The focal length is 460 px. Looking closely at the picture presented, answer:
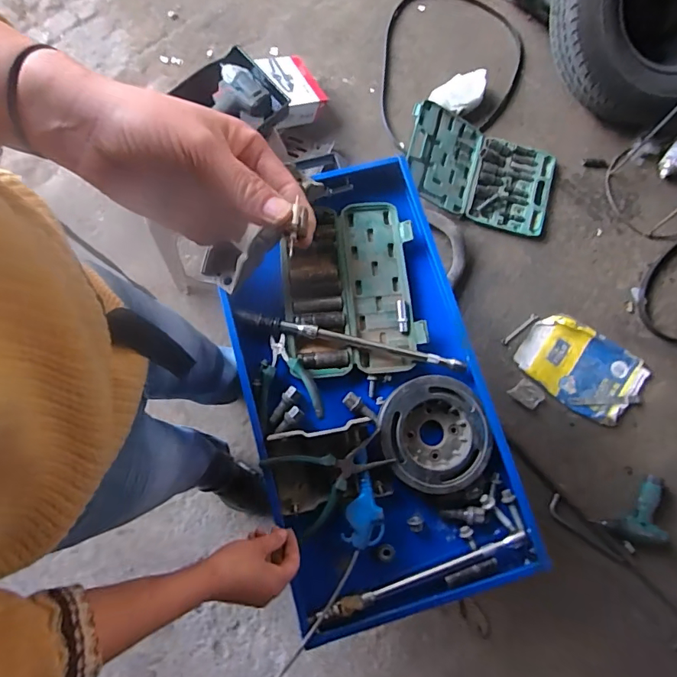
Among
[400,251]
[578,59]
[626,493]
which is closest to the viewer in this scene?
[400,251]

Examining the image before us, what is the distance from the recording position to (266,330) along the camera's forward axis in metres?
0.713

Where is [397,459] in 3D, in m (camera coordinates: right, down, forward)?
(0.084, 0.172, 0.650)

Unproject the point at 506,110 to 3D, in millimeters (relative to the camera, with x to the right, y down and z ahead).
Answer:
(558, -759, 1524)

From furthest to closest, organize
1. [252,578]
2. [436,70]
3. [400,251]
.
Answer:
[436,70] → [400,251] → [252,578]

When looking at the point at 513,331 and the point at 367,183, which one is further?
the point at 513,331

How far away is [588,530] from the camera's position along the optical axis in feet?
4.014

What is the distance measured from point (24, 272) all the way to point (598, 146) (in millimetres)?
1722

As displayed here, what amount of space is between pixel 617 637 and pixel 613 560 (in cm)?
18.1

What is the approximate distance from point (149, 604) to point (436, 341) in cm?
49.9

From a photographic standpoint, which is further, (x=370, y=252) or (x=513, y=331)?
(x=513, y=331)

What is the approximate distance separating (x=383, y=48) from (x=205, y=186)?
5.534 feet

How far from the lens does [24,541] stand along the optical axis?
0.362 m

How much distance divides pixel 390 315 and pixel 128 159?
52.7cm

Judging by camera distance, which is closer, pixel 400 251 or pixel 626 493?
pixel 400 251

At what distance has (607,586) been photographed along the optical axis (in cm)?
119.0

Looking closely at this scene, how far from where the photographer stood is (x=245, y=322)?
0.708 m

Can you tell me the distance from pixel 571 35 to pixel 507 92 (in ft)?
0.769

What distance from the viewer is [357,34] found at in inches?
64.83

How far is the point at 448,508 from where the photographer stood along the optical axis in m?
0.659

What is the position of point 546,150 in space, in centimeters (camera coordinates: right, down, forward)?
(67.9, -61.5, 149.4)

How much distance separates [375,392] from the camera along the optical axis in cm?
70.9

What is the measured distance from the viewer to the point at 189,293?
139.9 cm
